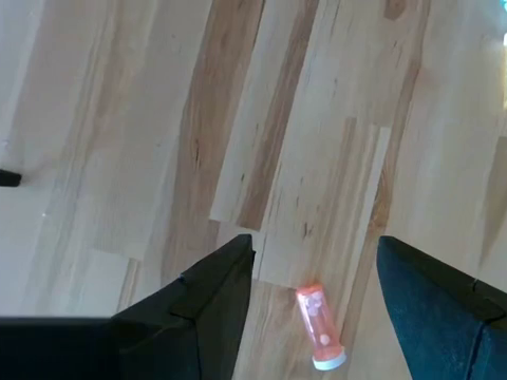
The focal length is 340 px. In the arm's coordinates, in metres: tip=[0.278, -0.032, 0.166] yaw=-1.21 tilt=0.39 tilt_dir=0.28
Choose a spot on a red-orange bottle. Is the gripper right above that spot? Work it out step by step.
Red-orange bottle: at (319, 329)
Where the gripper would land: (296, 225)
Gap right in the image ≈ 0.019 m
Gap up in the image ≈ -0.087 m
Image right, in the arm's axes = (cos(yaw), sin(yaw)) = (cos(-1.21), sin(-1.21)) = (0.353, -0.936)
Image up, in the arm's axes = (-sin(yaw), cos(yaw)) = (0.936, 0.353)
Move = gap right * image right + gap up * image up = 0.019 * (0.353, -0.936) + (-0.087) * (0.936, 0.353) = (-0.075, -0.048) m
Target = tip + move = (0.278, -0.032) + (-0.075, -0.048) = (0.203, -0.080) m
Length of the move = sqrt((-0.075)^2 + (-0.048)^2) = 0.089 m
Lined up (within 0.02 m)? 0.089 >= 0.02, so no
